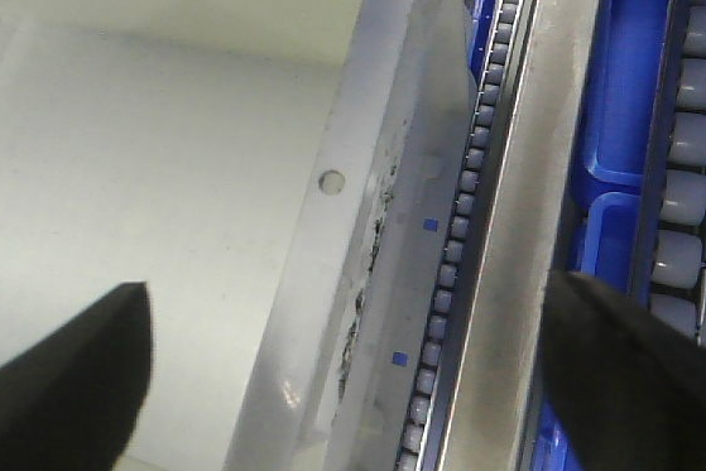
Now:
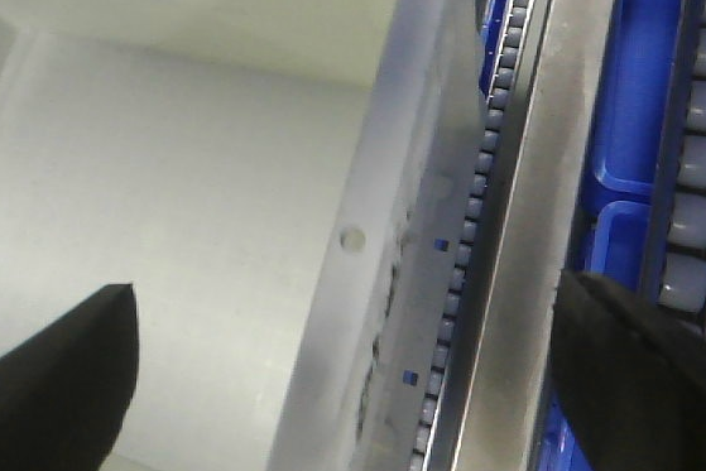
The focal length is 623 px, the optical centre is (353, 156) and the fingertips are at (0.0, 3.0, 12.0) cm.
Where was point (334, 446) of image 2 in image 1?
[312, 395]
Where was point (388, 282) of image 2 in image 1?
[371, 238]
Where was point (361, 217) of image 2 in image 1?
[341, 160]
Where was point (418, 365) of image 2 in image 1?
[408, 346]
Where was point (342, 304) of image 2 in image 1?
[320, 245]
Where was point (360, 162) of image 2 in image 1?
[338, 106]
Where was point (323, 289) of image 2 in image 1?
[301, 231]
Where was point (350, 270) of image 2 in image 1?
[329, 212]
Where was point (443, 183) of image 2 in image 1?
[431, 164]
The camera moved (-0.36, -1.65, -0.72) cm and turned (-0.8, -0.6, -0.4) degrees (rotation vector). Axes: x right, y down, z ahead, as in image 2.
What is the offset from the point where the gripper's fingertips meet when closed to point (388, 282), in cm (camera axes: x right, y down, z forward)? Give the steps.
Match in image 1: (371, 238)
Lens distortion: small
Without the rotation = (371, 238) rotated by (0.8, 0.6, 0.4) degrees = (377, 229)
Shift in y = 229 − 282 = -53 px
Pixels from centre = 229 − 156 = 73 px
Depth = (focal length × move down − pixels from centre × move ahead) ÷ shift = (623 × (-1.65) − 73 × (-0.72)) ÷ (-53) = (-1027.95 − (-52.56)) ÷ (-53) = -975.39 ÷ (-53) = 18.4 cm
Right of the camera = (x − centre x) × depth ÷ focal length = (388 − 353) × 18.4 ÷ 623 = 1.0 cm
Down from the camera = (y − centre y) × depth ÷ focal length = (282 − 156) × 18.4 ÷ 623 = 3.7 cm
Offset = (right, down, depth) − fingertips = (1.0, 3.7, 18.4) − (0.0, 3.0, 12.0) = (1.0, 0.7, 6.4) cm
Would the fingertips close on that exact spot? no
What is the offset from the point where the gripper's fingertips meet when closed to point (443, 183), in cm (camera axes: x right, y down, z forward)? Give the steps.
Match in image 1: (431, 164)
Lens distortion: small
Without the rotation = (431, 164) rotated by (0.8, 0.6, 0.4) degrees = (438, 156)
Shift in y = 156 − 183 = -27 px
Pixels from centre = 156 − 156 = 0 px
Depth = (focal length × move down − pixels from centre × move ahead) ÷ shift = (623 × (-1.65) − 0 × (-0.72)) ÷ (-27) = (-1027.95 − 0) ÷ (-27) = -1027.95 ÷ (-27) = 38.1 cm
Right of the camera = (x − centre x) × depth ÷ focal length = (443 − 353) × 38.1 ÷ 623 = 5.5 cm
Down from the camera = (y − centre y) × depth ÷ focal length = (183 − 156) × 38.1 ÷ 623 = 1.7 cm
Offset = (right, down, depth) − fingertips = (5.5, 1.7, 38.1) − (0.0, 3.0, 12.0) = (5.5, -1.3, 26.1) cm
Would the fingertips close on that exact spot? no
